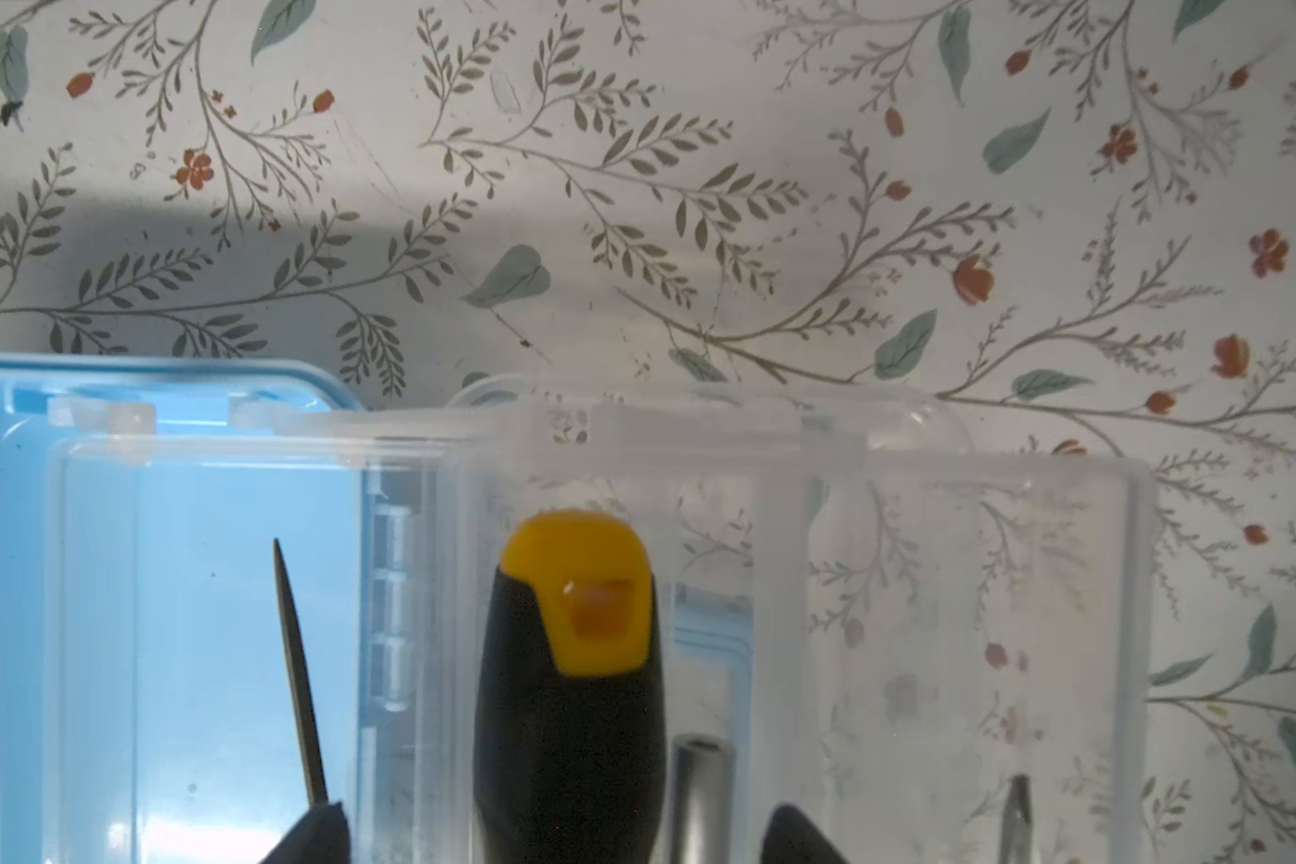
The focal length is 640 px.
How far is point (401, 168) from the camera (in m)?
0.230
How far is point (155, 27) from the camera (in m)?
0.225
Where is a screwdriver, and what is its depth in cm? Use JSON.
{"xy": [573, 681], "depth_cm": 9.6}
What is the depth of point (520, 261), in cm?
23.2
